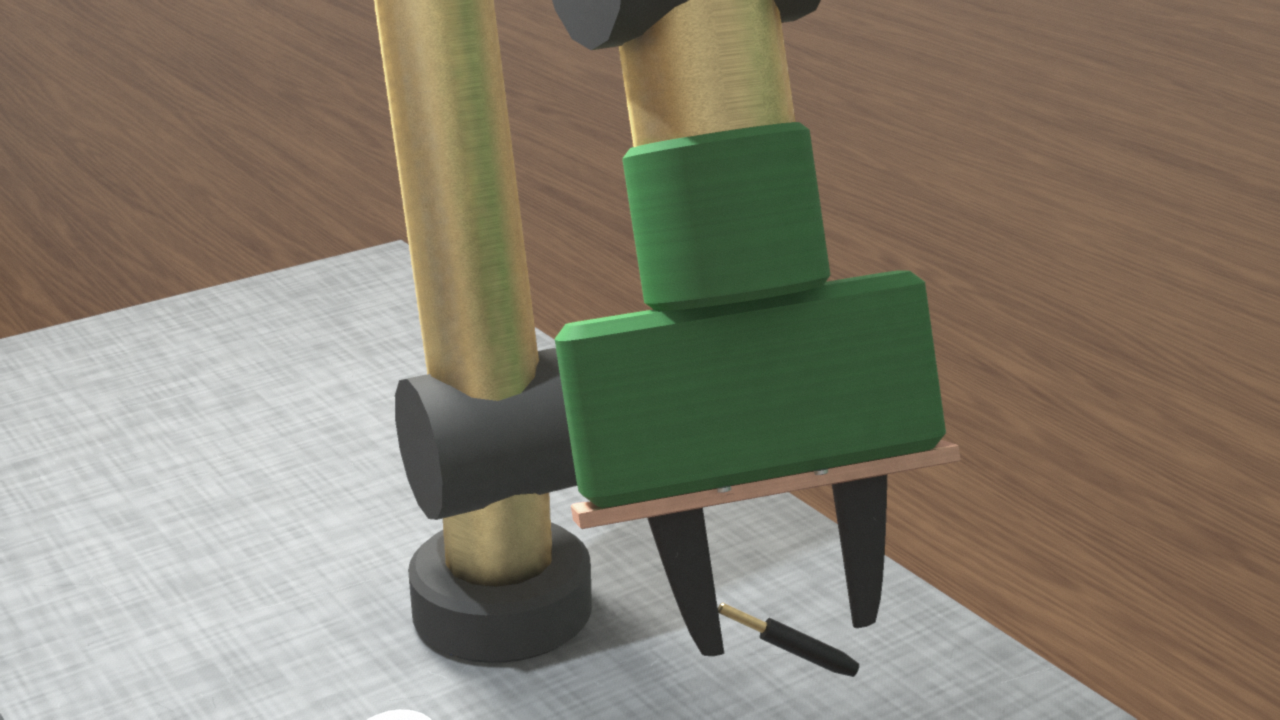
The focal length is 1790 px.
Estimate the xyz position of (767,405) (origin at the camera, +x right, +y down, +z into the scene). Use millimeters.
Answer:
(43, 15, 596)

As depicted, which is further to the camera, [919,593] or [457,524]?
[919,593]

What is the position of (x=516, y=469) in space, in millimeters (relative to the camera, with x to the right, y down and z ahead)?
(-59, 53, 859)

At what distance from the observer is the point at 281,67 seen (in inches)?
168.56

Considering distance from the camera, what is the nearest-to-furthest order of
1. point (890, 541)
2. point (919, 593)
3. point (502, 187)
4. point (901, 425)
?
point (901, 425)
point (502, 187)
point (919, 593)
point (890, 541)

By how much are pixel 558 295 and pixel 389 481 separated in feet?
6.473

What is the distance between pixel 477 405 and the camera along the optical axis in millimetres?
851

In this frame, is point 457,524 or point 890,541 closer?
point 457,524

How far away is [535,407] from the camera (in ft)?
2.822

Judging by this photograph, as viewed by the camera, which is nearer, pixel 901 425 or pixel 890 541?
pixel 901 425

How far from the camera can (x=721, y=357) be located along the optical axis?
593 mm

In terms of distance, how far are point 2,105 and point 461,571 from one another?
349.2 centimetres

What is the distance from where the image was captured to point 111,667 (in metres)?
0.896

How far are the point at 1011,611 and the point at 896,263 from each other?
108.7 centimetres

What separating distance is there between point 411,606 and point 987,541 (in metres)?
1.493

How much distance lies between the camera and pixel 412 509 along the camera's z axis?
103.2 cm

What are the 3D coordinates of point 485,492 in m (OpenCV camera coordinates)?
(-0.074, 0.064, 0.859)

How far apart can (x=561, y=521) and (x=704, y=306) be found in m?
0.454

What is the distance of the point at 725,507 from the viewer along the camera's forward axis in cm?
102.9

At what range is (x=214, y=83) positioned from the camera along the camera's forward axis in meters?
4.171

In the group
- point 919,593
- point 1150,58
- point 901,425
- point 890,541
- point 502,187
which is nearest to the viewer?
point 901,425

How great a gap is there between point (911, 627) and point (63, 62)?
12.667 feet

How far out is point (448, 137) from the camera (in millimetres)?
823
